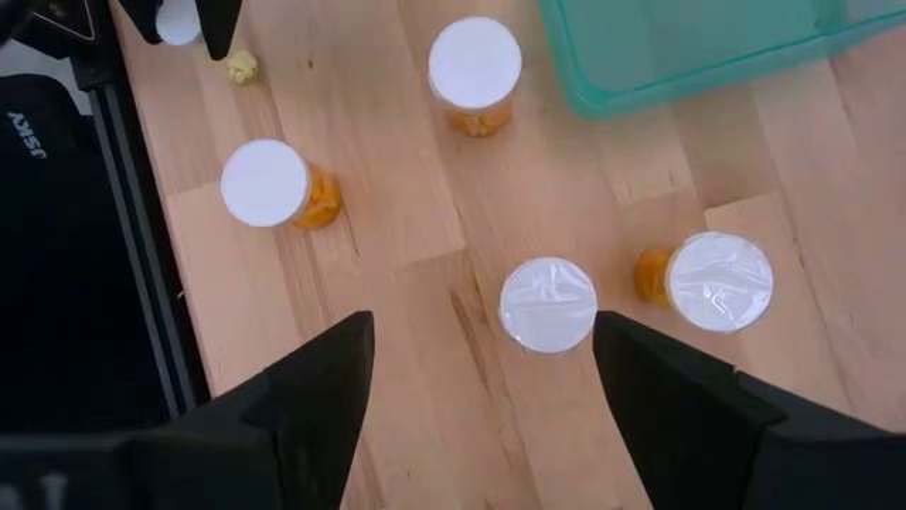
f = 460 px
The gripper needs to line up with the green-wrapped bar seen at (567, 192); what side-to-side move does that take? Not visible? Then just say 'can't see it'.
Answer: can't see it
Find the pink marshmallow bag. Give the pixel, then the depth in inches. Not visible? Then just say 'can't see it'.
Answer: can't see it
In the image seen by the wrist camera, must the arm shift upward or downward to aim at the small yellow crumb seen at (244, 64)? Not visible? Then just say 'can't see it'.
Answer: Up.
